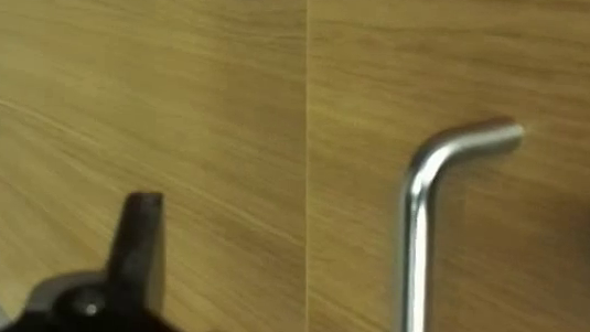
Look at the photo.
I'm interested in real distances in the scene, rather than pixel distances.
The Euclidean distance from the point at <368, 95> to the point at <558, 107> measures 6.1 centimeters.
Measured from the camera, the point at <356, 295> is 24.7 centimeters away.
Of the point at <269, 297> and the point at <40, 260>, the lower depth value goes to the point at <269, 297>.
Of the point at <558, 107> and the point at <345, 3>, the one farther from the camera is the point at <345, 3>.
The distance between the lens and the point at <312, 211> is 26.0 centimeters.
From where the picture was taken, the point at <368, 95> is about 22.6 centimeters away.
